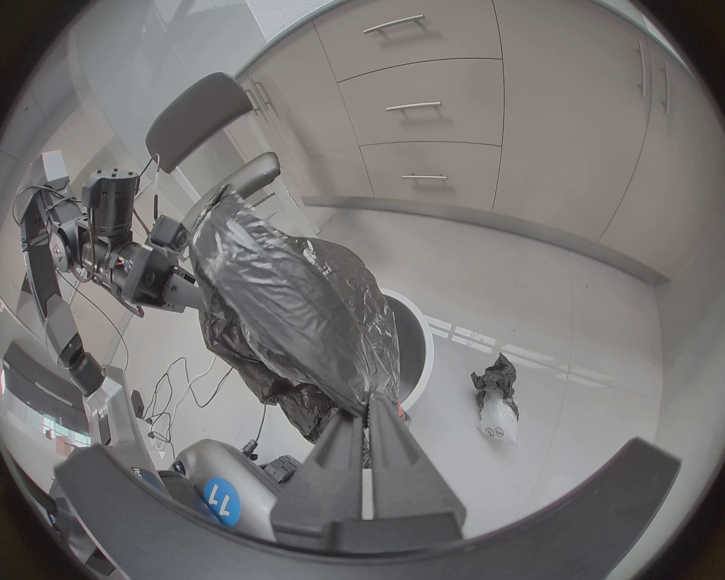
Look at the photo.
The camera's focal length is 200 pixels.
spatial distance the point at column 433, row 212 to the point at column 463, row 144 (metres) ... 0.34
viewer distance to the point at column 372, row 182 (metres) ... 0.70
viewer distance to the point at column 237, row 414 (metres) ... 0.54
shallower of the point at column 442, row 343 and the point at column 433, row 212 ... point at column 442, row 343
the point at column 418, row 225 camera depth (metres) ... 0.76
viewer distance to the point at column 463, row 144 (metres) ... 0.42
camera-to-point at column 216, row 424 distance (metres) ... 0.53
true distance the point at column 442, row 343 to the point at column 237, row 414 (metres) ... 0.72
